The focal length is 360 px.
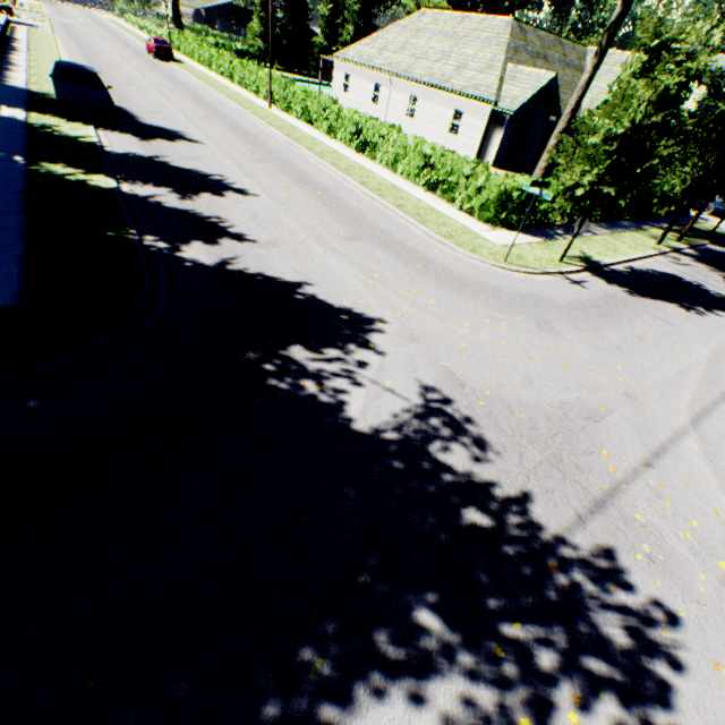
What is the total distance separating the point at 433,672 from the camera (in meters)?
3.56

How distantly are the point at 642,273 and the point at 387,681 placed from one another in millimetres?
15983

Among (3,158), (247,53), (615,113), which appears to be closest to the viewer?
(615,113)

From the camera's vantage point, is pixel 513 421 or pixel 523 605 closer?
pixel 523 605

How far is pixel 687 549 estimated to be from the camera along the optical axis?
16.8 feet

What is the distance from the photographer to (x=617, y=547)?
16.2 ft

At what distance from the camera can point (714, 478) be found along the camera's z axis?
6.24m

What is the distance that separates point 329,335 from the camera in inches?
289

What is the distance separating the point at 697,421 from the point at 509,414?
4.23m

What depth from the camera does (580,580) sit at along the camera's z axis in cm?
451

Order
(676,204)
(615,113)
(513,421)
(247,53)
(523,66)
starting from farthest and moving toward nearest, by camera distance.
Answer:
1. (247,53)
2. (523,66)
3. (676,204)
4. (615,113)
5. (513,421)

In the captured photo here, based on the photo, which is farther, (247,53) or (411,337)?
(247,53)

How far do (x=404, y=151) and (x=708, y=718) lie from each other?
63.2ft

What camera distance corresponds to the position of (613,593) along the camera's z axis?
4.46 m

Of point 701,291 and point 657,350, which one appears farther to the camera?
point 701,291

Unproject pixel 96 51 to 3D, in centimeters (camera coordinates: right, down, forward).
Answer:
(-2418, -2831, 3300)

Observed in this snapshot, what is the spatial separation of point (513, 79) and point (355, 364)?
25921 millimetres

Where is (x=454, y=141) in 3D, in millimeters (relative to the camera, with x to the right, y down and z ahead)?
(6499, -15588, 25516)

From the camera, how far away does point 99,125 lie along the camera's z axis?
15.7 meters

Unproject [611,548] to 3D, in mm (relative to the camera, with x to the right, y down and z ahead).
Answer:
(3371, 2526, 4914)

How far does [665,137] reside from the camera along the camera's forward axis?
9672mm

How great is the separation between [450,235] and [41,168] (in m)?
12.9

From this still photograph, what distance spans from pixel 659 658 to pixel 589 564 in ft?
3.32
